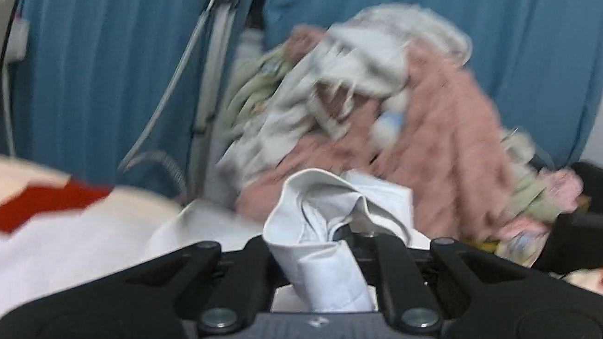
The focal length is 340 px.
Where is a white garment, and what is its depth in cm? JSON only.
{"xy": [362, 60], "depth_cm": 93.0}
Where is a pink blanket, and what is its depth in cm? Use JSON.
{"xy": [449, 156], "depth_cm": 85.6}
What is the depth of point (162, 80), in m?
1.308
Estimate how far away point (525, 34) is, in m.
1.416
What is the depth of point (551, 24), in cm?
141.4
